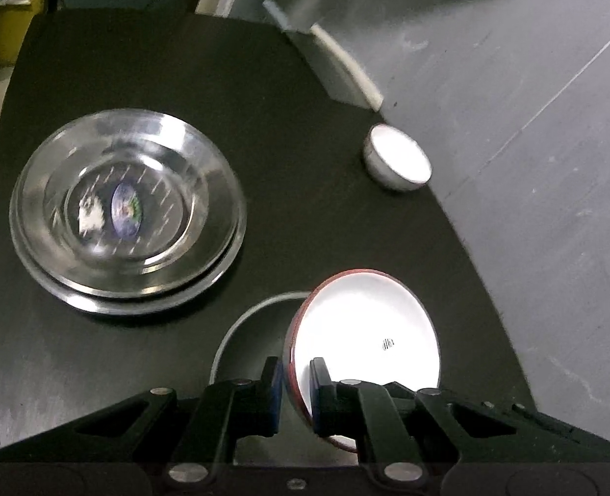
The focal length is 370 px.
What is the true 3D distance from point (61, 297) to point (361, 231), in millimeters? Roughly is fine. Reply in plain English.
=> Straight-line distance, point (61, 297) to point (361, 231): 263 mm.
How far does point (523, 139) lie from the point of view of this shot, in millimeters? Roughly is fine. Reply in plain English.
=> In this image, the depth of point (523, 139) is roughly 343 mm.
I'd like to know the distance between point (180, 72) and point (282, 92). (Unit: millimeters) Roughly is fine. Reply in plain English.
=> Taking depth into account, point (180, 72) and point (282, 92) are 127 mm apart.
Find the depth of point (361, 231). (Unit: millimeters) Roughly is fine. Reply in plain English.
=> The distance from the camera to point (361, 231) comes out to 349 mm.
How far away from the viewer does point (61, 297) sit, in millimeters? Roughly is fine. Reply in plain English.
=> The picture puts point (61, 297) at a depth of 175 mm.
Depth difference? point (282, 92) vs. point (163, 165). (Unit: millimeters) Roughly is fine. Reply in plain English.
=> The distance from the camera to point (282, 92) exceeds that to point (163, 165) by 156 mm.
